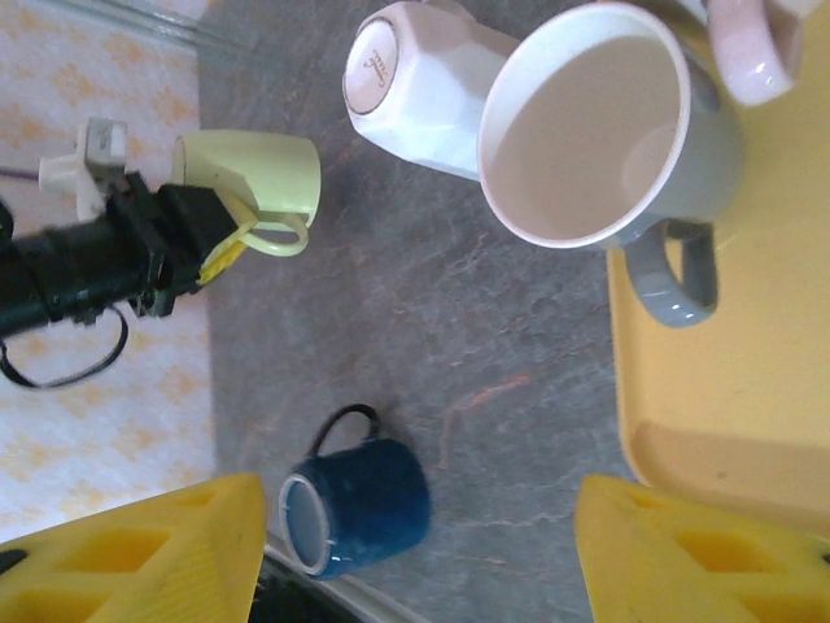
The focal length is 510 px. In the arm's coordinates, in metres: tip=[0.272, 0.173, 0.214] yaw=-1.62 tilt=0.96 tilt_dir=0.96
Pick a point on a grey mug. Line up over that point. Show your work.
Grey mug: at (610, 130)
Going straight down, the gripper lands at: (769, 389)
Error right in the image ≈ -0.048 m
Error up in the image ≈ 0.114 m
Image right, in the arm's axes = (cos(yaw), sin(yaw)) = (cos(-1.62), sin(-1.62)) = (-0.049, -0.999)
Image up, in the arm's axes = (-sin(yaw), cos(yaw)) = (0.999, -0.049)
Move = error right × image right + error up × image up = -0.048 × (-0.049, -0.999) + 0.114 × (0.999, -0.049) = (0.116, 0.042) m
New position = tip + move = (0.272, 0.173) + (0.116, 0.042) = (0.388, 0.215) m
Length of the move = √(0.116² + 0.042²) = 0.123 m
Lined up before the move (within 0.02 m)? 0.123 ≥ 0.02, so no
